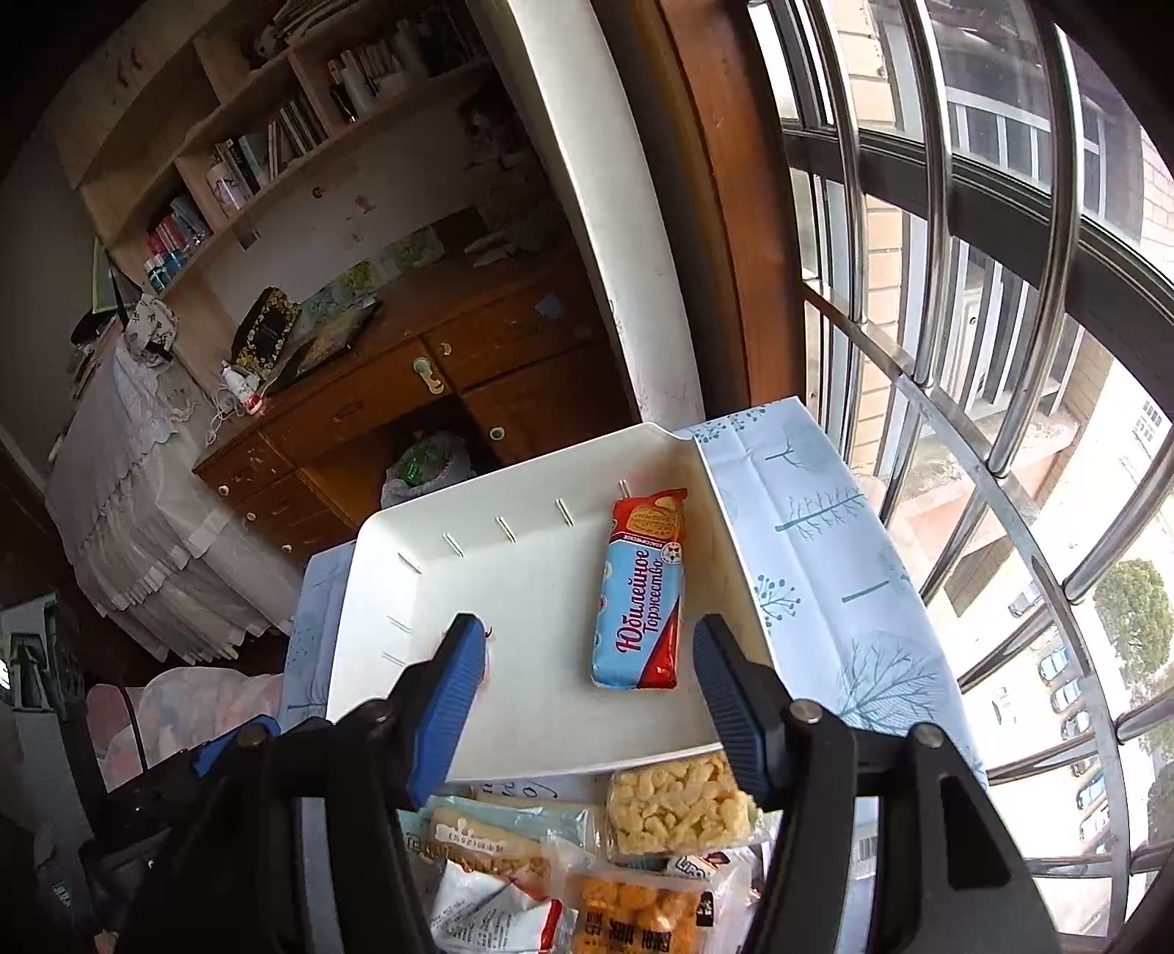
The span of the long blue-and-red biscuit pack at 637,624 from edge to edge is 0.059 m.
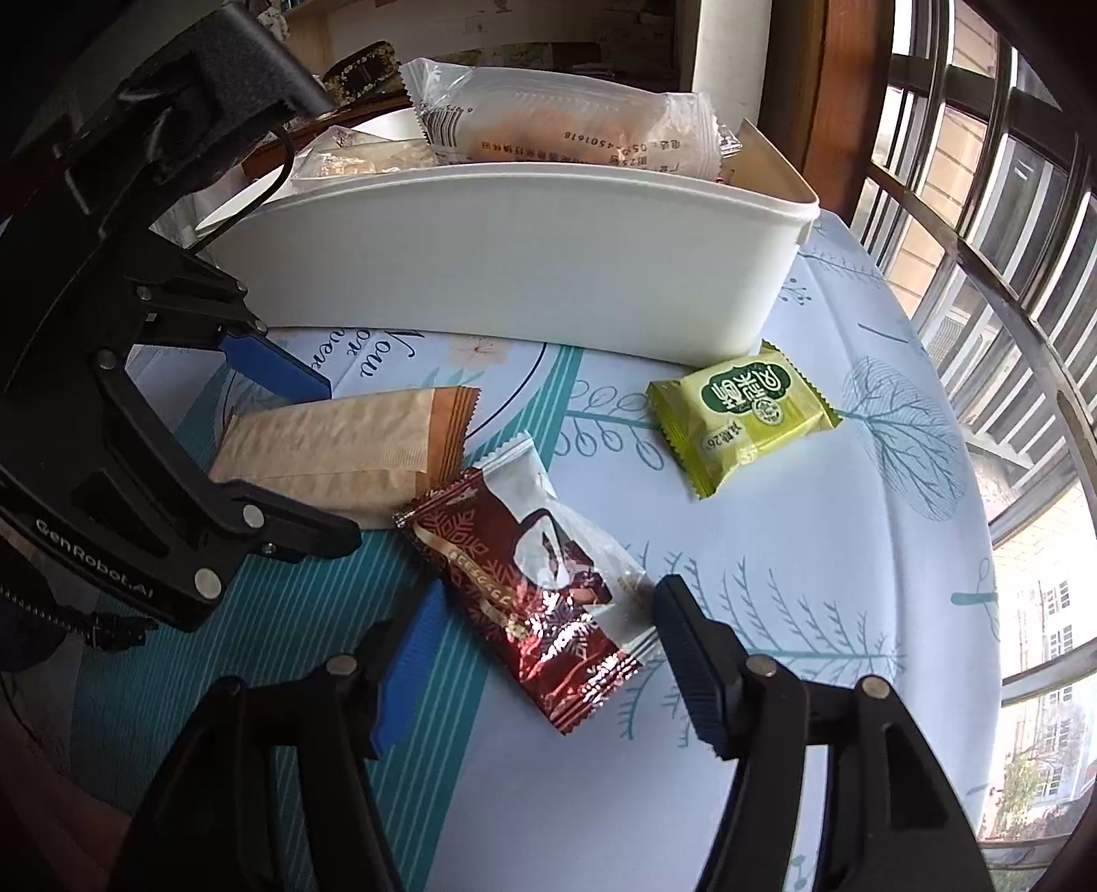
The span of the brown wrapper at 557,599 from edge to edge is 0.045 m.
